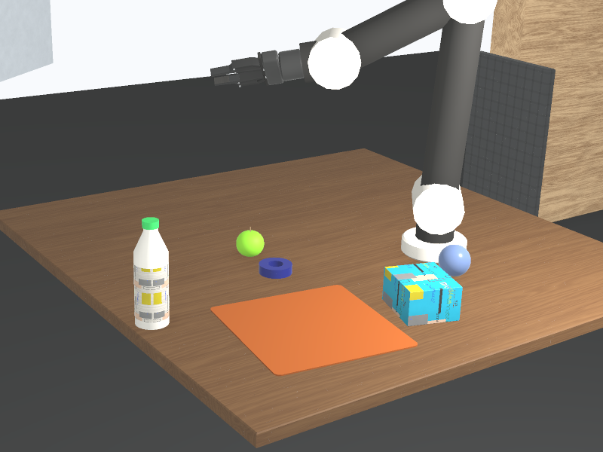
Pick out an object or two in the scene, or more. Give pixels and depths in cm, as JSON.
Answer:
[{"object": "ball", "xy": [454, 260], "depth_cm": 212.2}, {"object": "box", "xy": [421, 294], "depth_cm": 191.4}]

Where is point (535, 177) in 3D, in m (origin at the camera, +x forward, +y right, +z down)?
(3.904, 0.875, -0.182)

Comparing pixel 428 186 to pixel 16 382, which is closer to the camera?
pixel 428 186

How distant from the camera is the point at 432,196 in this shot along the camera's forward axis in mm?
2183

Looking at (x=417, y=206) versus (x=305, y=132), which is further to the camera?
(x=305, y=132)

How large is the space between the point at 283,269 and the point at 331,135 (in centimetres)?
351.4

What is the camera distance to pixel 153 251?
1.834m

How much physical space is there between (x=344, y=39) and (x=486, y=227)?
2.024 feet

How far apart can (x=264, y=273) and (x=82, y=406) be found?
0.998 meters

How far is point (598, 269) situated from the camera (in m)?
2.225

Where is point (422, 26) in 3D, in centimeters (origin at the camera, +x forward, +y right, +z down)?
(209.0, 24.2, -39.9)

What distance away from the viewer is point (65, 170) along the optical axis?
485.3cm

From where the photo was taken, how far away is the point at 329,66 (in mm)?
2124

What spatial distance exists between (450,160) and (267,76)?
41.9cm

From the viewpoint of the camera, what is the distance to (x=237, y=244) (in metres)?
2.210

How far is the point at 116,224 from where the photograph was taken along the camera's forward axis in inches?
93.60

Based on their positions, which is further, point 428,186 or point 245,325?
point 428,186

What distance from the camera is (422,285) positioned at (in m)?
1.935
